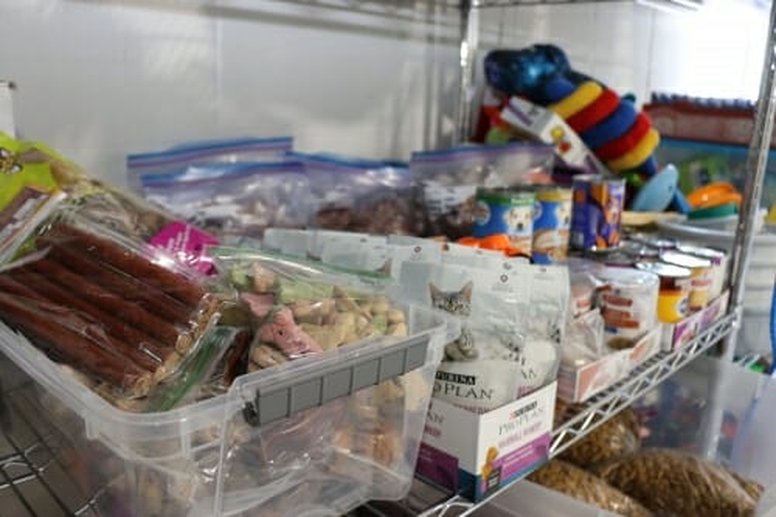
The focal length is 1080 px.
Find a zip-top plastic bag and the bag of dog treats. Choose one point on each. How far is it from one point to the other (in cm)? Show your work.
Zip-top plastic bag: pixel (235, 196), depth ≈ 158.0 cm
Bag of dog treats: pixel (360, 194), depth ≈ 169.0 cm
Difference in the image plane ≈ 18.1 cm
Depth difference = 169.0 − 158.0 = 11.0 cm
Straight-line distance = √(difference in the image plane² + depth difference²) = √(18.1² + 11.0²) = 21.2 cm
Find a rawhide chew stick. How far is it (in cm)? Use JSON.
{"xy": [104, 320], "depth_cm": 108.9}
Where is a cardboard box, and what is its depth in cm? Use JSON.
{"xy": [486, 443], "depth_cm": 121.3}
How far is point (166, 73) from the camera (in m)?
1.568
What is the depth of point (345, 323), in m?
1.099
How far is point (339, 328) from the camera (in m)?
1.091
